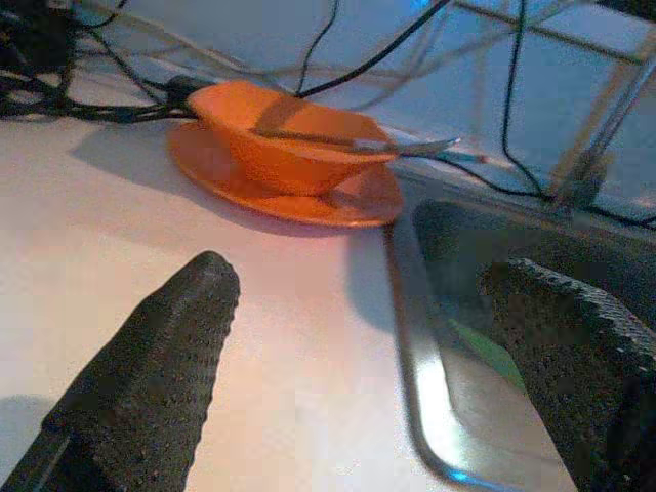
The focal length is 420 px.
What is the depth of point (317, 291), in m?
0.266
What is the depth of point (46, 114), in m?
0.379
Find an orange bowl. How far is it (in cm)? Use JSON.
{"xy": [294, 176], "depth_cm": 33.8}
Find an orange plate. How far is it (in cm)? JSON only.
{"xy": [367, 200], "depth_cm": 40.4}
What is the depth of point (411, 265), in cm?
32.9
